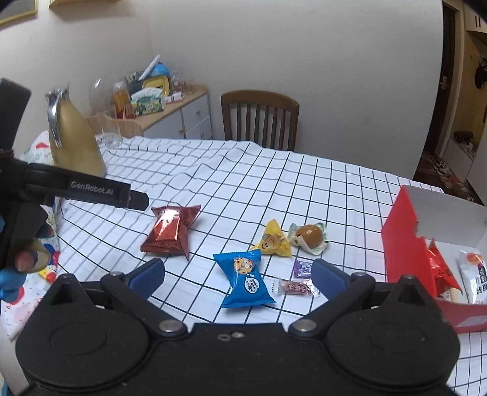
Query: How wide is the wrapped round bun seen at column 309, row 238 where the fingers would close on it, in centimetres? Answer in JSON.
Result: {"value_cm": 4.4}
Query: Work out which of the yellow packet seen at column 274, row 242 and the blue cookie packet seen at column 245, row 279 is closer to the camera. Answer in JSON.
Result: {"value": "blue cookie packet"}
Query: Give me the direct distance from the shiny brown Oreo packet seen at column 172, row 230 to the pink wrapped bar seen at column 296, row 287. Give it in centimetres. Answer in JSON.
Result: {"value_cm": 19.2}
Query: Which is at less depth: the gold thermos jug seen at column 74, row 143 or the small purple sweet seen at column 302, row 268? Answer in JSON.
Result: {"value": "small purple sweet"}
